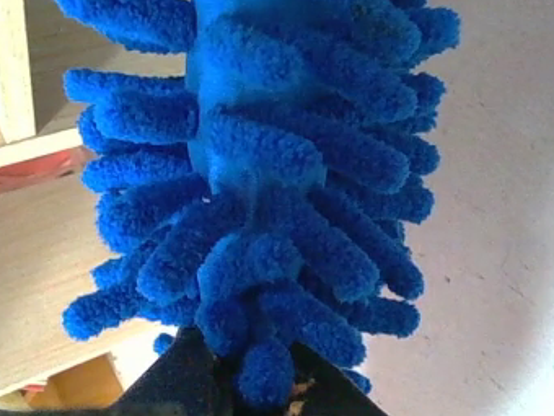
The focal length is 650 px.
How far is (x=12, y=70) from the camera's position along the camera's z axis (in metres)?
0.207

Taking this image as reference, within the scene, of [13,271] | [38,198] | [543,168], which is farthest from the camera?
[38,198]

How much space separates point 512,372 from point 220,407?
173 mm

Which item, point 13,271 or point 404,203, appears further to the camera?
point 13,271

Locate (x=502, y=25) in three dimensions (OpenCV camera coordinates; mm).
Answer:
(65, -52, 187)

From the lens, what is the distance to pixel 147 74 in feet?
0.867

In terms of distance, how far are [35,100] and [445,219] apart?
0.157 m

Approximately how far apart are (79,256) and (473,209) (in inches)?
13.65

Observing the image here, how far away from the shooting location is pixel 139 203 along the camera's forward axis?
0.112 metres

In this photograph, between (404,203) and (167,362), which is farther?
(404,203)

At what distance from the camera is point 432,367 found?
266 mm

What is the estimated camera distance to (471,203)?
21.9 cm

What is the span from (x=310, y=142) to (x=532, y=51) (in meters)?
0.112

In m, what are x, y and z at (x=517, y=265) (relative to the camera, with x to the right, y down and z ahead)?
(0.078, 0.019, 0.210)

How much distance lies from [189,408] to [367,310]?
0.142 ft

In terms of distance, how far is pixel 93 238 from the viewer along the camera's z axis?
499 mm

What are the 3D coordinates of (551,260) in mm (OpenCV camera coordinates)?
(84, 16, 198)

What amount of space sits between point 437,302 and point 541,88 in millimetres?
98

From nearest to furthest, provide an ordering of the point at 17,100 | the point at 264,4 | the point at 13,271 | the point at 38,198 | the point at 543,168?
the point at 264,4
the point at 543,168
the point at 17,100
the point at 13,271
the point at 38,198

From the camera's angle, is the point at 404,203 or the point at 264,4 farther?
the point at 404,203

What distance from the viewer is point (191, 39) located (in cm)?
10.7

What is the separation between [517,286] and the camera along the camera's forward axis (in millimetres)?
212

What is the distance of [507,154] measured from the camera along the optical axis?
200 mm
